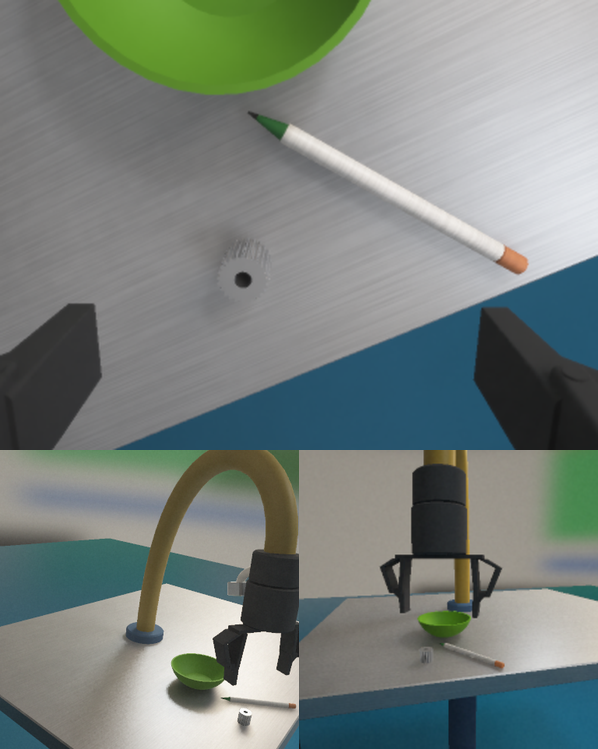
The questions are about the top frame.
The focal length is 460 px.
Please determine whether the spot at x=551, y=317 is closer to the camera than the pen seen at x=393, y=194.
no
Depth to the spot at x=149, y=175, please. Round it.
about 19cm
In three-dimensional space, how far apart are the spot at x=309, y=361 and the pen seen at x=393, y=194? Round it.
about 9cm
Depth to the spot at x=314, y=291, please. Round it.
about 20cm
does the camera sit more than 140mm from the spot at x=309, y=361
yes
